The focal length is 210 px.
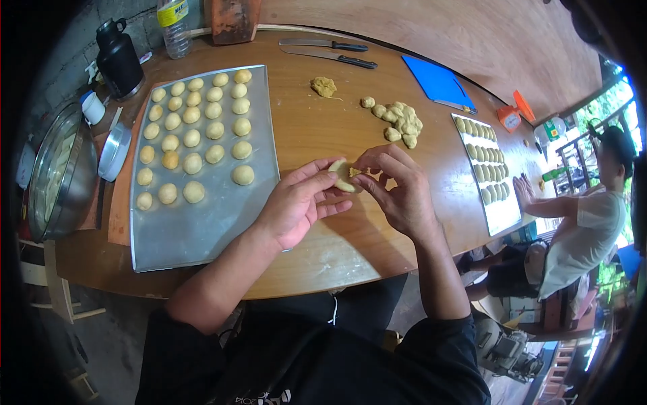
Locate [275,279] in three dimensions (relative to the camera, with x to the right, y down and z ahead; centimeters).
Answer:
(-10.4, 13.8, 34.8)

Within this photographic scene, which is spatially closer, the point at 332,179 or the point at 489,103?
the point at 332,179

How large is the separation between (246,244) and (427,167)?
0.487 meters

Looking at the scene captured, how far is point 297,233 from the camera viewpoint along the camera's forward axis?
11.21 inches

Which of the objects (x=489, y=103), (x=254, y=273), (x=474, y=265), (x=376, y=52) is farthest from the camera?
(x=474, y=265)

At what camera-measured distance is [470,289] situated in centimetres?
170.9

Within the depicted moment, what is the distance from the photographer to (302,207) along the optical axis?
0.845 ft

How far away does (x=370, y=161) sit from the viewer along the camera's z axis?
0.840ft

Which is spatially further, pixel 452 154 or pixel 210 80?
pixel 452 154

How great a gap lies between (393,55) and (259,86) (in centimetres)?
54.9

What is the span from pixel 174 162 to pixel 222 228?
16.3cm

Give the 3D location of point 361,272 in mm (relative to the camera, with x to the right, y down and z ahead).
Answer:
(57, 136, 390)

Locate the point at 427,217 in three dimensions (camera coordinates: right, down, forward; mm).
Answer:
(125, 18, 255)

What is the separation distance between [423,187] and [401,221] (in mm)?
52

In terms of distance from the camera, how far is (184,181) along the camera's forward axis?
317 millimetres

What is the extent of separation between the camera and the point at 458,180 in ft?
1.806

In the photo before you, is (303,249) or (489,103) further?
(489,103)

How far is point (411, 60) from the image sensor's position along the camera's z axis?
25.93 inches

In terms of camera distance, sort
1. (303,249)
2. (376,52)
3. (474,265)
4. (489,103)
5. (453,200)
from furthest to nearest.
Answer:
(474,265) > (489,103) > (376,52) > (453,200) > (303,249)

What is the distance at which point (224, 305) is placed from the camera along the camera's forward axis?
243 millimetres

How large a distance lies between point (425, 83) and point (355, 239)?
25.38 inches

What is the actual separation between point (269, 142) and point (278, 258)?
219mm

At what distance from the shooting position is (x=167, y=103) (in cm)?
32.8
